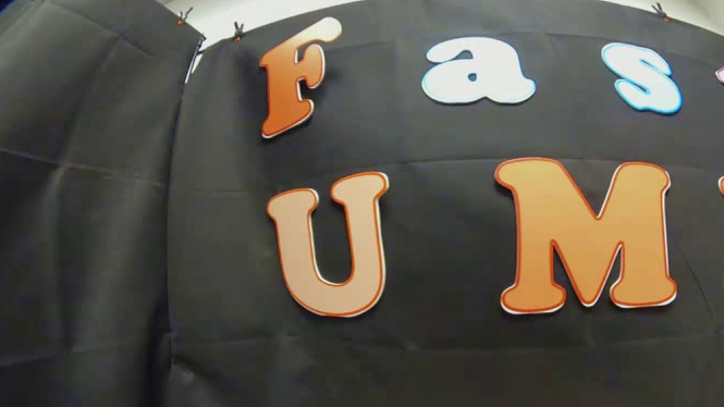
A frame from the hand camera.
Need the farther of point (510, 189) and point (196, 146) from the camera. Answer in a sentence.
That would be point (196, 146).

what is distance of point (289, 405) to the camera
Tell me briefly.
727 millimetres.

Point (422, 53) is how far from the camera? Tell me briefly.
About 897 millimetres from the camera.

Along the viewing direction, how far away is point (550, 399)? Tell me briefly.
Looks like 525 millimetres.

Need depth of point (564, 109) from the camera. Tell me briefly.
Approximately 710 millimetres.

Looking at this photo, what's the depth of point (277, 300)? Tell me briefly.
Somewhere near 815 millimetres.

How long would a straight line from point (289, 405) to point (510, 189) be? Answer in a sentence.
My estimate is 791 millimetres.

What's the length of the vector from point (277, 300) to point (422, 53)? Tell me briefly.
Roughly 847 millimetres.

